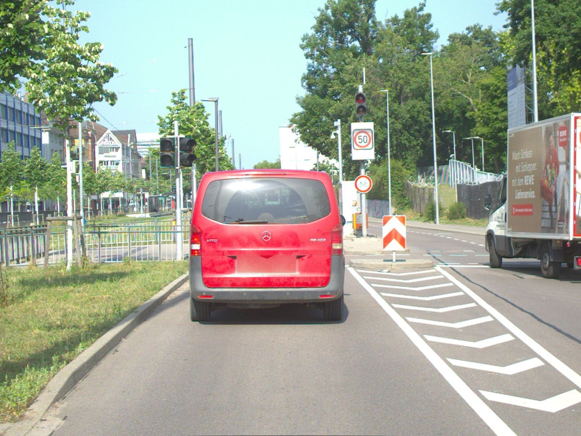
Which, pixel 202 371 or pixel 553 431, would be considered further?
pixel 202 371

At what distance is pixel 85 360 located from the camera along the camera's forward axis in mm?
10977

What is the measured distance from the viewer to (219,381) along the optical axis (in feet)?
34.0

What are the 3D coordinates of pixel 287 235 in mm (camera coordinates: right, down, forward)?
(-31, 202, 14143)

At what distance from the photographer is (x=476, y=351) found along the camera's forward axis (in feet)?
40.4

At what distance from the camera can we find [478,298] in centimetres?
1855

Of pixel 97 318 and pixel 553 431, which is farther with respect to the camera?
pixel 97 318

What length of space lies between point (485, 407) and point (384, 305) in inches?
333

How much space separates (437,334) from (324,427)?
578cm

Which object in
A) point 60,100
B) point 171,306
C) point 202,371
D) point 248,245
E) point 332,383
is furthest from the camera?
point 60,100

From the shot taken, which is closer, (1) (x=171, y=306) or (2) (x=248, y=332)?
(2) (x=248, y=332)

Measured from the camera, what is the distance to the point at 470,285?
2108cm

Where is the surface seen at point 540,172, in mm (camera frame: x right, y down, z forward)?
(4896, -881, 24383)

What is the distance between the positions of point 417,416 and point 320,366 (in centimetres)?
267

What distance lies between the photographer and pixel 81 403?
9.34 meters

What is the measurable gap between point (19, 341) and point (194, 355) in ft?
6.16

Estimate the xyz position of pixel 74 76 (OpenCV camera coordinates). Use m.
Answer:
(-4.40, -2.86, 25.30)

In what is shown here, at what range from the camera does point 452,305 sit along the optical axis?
684 inches

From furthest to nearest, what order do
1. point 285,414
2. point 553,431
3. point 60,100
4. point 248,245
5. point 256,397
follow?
point 60,100
point 248,245
point 256,397
point 285,414
point 553,431

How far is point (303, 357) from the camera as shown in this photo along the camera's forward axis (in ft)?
38.7

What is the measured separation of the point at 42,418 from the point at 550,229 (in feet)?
55.2

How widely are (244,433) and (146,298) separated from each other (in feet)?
31.1

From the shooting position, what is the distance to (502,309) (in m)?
16.5
